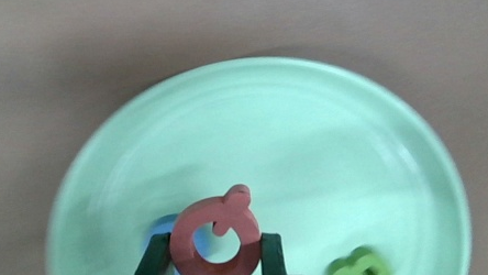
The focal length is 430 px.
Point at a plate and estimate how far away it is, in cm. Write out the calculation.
Pixel: (346, 172)
Opposite edges: (66, 176), (466, 202)
Apparent size = sqrt((466 - 66)**2 + (202 - 176)**2) = 401 px
Actual size ~ 18.3 cm
Distance = focal length * actual size / apparent size = 430 * 18.3 / 401 = 19.6 cm
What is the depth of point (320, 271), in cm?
22.7
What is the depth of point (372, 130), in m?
0.208
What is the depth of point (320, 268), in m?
0.227
